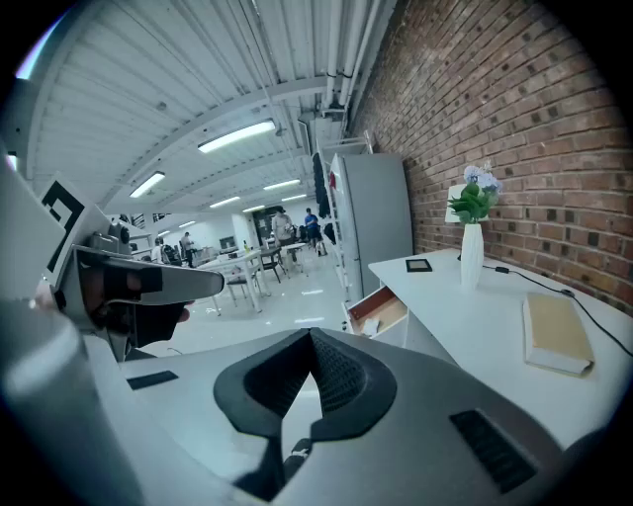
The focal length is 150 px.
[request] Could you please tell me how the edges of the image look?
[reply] Dark and rounded, with fisheye distortion
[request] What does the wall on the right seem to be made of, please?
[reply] Reddish-brown brick
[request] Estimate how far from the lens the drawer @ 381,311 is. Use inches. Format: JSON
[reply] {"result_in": 30.7}
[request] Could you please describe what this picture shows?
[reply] A wide-angle view past a gripper shows a bright open workspace with a white desk holding a vase of flowers and a book, an open drawer, and people and tables in the background.
